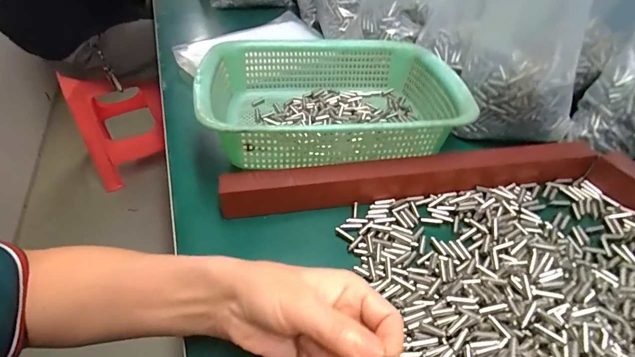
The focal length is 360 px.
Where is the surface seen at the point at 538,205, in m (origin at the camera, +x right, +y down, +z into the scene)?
(0.231, 0.028, 0.372)

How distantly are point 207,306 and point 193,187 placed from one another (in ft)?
0.642

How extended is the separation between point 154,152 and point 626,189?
1.467 meters

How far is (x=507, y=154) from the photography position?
0.381 meters

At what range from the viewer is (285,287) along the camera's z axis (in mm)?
200

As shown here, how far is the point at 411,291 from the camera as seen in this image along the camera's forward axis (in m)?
0.291

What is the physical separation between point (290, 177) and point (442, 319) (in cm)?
17.9

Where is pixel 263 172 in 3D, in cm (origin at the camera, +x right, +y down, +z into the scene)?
(-5.3, -0.6, 35.2)

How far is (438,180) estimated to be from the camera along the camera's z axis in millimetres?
378

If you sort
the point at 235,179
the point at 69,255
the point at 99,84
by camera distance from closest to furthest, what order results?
the point at 69,255 → the point at 235,179 → the point at 99,84

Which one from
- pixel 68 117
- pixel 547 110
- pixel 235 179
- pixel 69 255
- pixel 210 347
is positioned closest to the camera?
pixel 210 347

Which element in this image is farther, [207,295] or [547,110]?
[547,110]

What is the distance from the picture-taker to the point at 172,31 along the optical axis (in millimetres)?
694

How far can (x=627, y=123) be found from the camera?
39.9 cm

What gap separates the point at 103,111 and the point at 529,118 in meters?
1.623

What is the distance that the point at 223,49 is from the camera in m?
0.463

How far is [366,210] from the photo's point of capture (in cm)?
36.2

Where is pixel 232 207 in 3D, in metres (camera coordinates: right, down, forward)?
(-0.082, 0.028, 0.343)

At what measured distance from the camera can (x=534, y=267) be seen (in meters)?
0.301

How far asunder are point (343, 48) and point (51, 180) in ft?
5.227

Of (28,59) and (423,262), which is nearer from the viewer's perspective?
(423,262)

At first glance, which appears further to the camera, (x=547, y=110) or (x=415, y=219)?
(x=547, y=110)

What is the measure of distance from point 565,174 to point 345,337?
356mm
